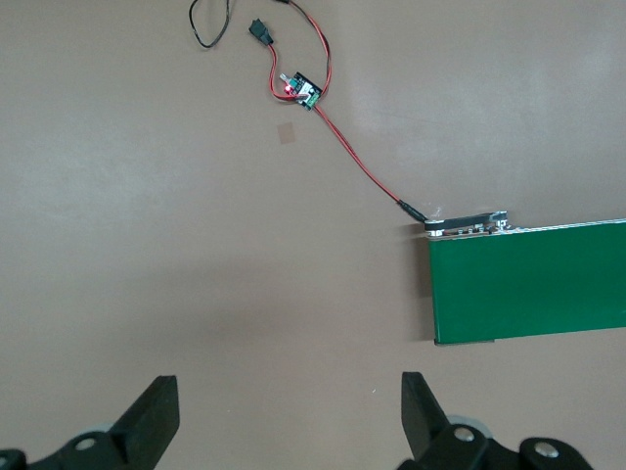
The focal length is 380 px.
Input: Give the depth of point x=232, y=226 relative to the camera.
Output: roughly 59.9cm
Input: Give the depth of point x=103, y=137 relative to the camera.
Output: roughly 59.0cm
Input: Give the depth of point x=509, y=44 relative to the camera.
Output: roughly 54.1cm
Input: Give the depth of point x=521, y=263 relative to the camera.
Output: roughly 51.4cm
